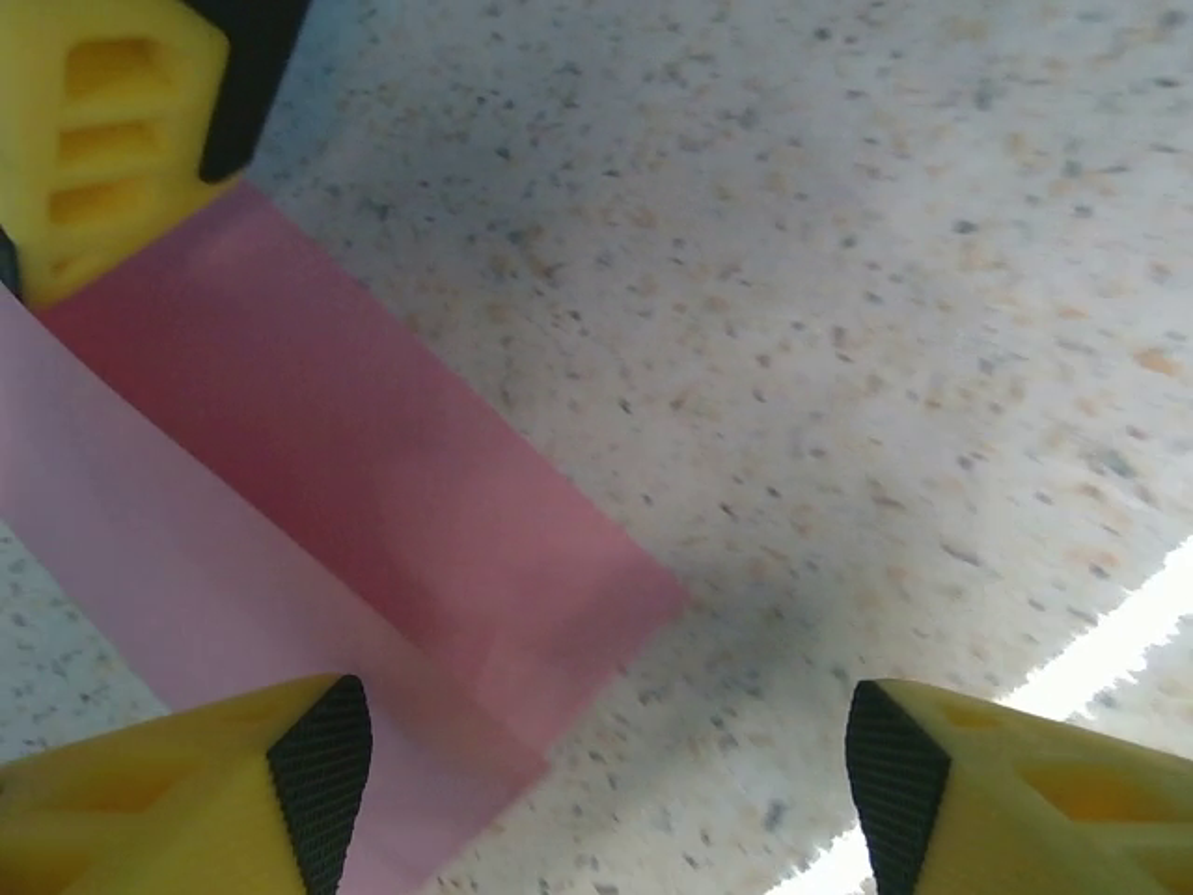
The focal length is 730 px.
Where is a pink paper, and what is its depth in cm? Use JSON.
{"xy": [233, 334], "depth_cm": 14.7}
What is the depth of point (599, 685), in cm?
13.1
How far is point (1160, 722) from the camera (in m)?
0.11
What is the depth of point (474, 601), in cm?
13.6
